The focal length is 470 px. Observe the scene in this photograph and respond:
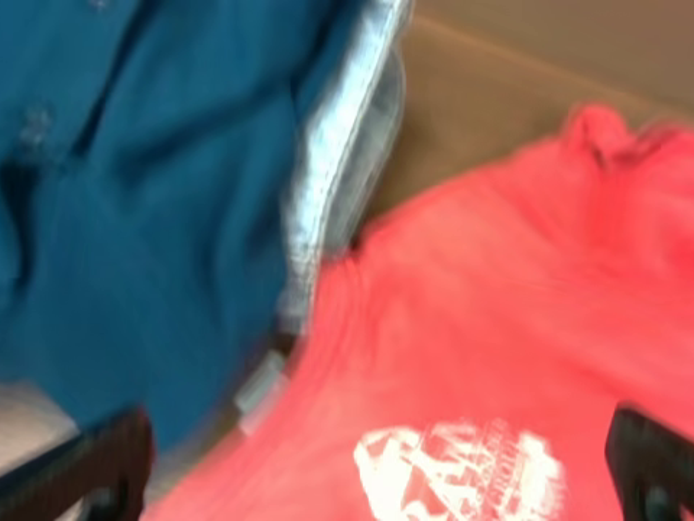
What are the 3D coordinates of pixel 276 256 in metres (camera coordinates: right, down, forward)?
(-0.029, -0.002, 0.198)

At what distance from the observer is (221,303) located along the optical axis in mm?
182

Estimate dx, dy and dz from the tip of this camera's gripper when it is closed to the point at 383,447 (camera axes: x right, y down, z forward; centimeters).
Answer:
(1.3, 6.3, 14.6)

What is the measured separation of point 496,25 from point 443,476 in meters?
0.338

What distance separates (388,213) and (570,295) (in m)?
0.128

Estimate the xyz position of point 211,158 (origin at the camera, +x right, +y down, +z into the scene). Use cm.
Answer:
(-5.3, -4.0, 19.0)

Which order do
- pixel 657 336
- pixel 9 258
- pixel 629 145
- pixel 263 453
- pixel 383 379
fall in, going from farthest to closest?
1. pixel 629 145
2. pixel 657 336
3. pixel 383 379
4. pixel 263 453
5. pixel 9 258

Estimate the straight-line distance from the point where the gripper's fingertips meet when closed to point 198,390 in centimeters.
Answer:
10.9

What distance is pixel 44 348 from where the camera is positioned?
0.563 feet

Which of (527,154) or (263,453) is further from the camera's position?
(527,154)

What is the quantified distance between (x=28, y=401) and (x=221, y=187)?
148 mm

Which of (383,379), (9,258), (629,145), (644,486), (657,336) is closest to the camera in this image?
(644,486)

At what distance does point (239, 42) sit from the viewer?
8.05 inches

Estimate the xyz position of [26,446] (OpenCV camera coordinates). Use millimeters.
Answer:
(-148, 87, 228)

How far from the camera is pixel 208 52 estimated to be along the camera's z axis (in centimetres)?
20.2

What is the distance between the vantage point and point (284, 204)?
20.5 centimetres

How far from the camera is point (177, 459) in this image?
0.231m

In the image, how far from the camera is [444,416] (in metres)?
0.250

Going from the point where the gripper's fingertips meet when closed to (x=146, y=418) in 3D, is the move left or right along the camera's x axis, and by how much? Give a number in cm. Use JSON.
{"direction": "left", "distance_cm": 4.6}

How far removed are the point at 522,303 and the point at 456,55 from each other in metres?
0.209

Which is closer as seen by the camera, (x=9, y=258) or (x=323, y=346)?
(x=9, y=258)

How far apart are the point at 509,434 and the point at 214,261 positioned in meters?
0.181

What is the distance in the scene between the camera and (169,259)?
0.178m

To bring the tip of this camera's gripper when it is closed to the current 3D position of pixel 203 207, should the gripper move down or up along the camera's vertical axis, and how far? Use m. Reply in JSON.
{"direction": "up", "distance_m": 0.054}

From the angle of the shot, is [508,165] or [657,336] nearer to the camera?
[657,336]

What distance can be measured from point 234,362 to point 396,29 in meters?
0.180

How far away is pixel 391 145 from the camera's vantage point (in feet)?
1.058
